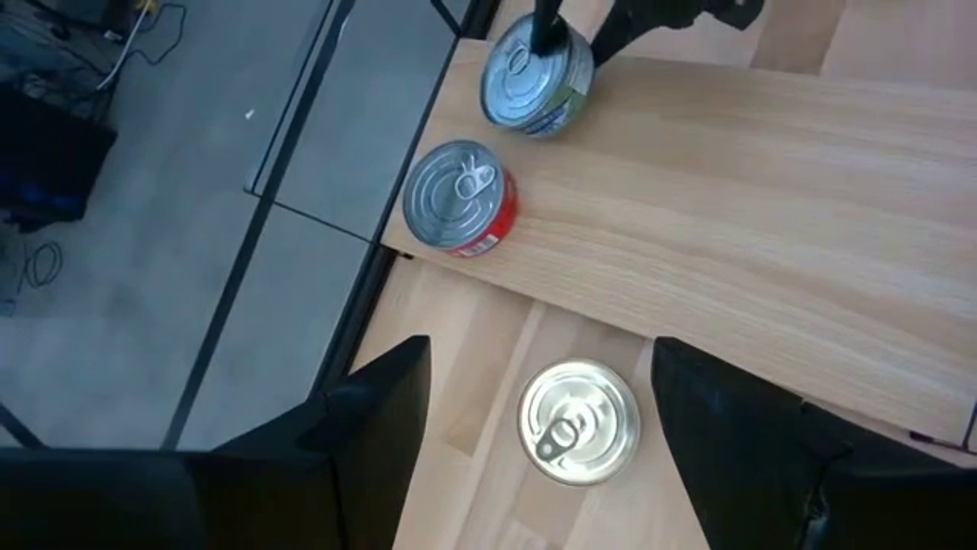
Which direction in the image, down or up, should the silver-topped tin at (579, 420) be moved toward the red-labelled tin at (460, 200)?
up

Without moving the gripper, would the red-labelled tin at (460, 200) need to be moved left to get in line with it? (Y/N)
N

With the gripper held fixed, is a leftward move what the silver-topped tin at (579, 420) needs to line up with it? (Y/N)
Y

